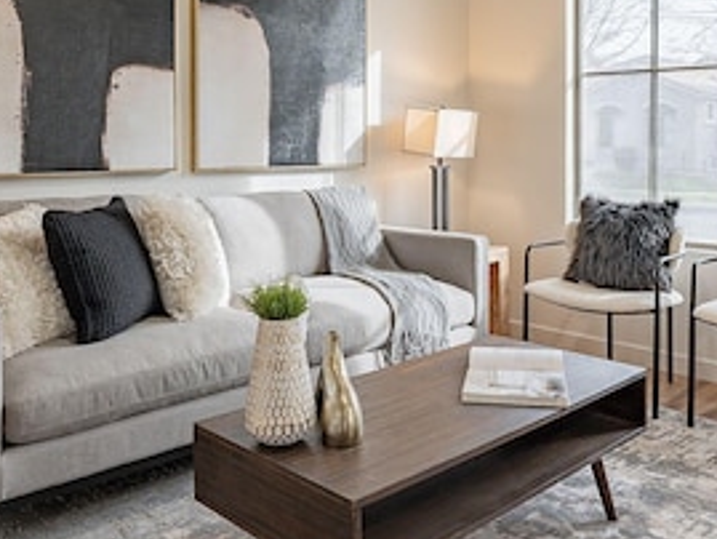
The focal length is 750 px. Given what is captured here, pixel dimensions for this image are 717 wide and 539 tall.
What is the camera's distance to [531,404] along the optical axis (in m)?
2.15

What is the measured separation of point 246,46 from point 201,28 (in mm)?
256

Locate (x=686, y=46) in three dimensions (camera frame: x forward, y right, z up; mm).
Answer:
(3759, 1757, 1187)

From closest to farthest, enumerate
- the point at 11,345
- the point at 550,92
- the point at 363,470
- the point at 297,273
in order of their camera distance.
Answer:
the point at 363,470 → the point at 11,345 → the point at 297,273 → the point at 550,92

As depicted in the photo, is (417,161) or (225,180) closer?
(225,180)

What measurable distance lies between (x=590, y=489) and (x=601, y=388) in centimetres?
52

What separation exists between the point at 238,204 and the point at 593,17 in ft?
7.76

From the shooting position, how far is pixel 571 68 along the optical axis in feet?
13.8

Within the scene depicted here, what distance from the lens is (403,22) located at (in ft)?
14.0

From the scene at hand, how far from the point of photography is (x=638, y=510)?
2499mm

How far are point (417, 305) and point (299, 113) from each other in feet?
4.08

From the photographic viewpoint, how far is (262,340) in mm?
1850

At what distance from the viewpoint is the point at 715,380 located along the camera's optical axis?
3.78m

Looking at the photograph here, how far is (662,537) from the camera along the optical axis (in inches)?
92.2

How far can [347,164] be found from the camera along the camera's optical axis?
13.5ft

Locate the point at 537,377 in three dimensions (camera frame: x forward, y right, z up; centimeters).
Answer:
(231, 55, -31)

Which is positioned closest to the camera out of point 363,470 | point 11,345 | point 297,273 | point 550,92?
point 363,470

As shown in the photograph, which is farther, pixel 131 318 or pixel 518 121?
pixel 518 121

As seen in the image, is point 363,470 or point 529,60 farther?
point 529,60

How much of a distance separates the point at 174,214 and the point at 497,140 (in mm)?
2399

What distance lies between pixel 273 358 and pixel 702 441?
2.02 metres

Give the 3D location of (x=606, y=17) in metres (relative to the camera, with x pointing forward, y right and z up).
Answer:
(4.09, 1.44, 1.46)

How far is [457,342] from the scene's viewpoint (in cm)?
349
